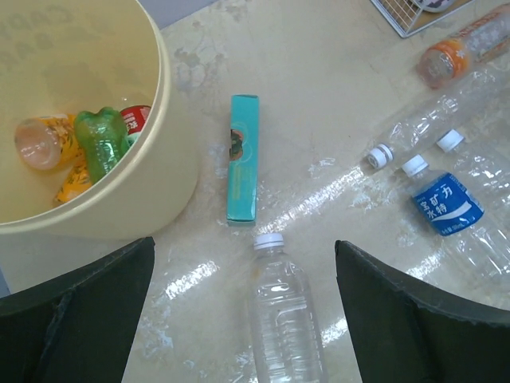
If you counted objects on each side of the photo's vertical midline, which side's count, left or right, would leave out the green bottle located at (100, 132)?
right
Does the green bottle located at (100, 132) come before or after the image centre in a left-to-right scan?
before
